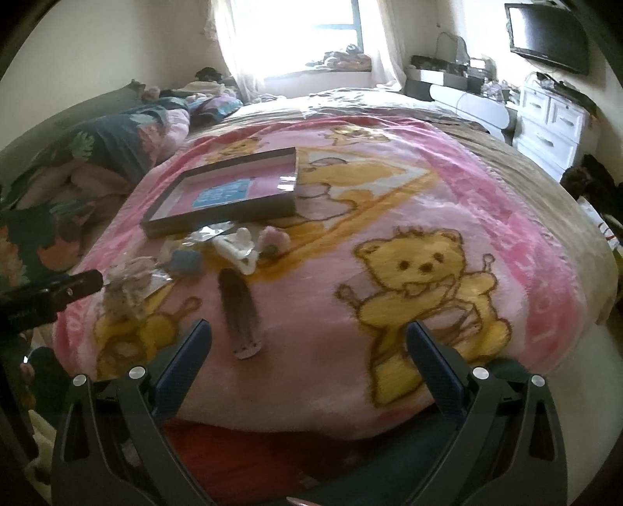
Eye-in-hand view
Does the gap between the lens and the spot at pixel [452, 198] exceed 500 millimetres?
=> no
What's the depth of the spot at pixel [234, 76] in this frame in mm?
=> 2087 millimetres
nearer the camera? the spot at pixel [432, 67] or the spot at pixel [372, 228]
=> the spot at pixel [372, 228]
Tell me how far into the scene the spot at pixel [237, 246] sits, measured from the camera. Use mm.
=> 283 millimetres
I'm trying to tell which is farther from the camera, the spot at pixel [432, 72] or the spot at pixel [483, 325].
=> the spot at pixel [432, 72]
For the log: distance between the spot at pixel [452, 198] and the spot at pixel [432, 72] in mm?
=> 2362 millimetres
